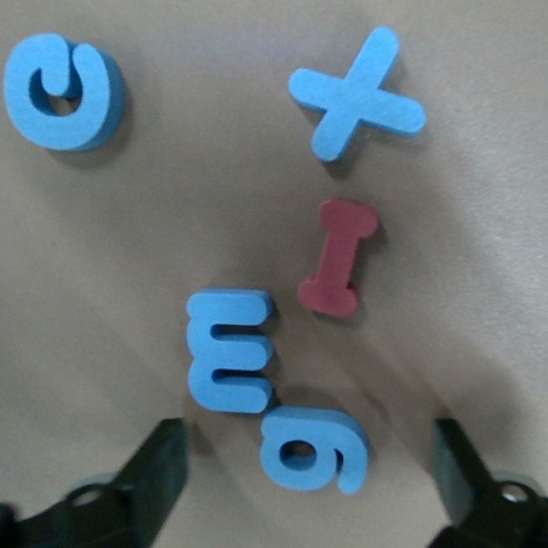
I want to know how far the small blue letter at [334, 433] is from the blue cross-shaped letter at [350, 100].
0.095 metres
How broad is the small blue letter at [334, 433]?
0.032 metres
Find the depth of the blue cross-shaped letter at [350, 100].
0.125 metres
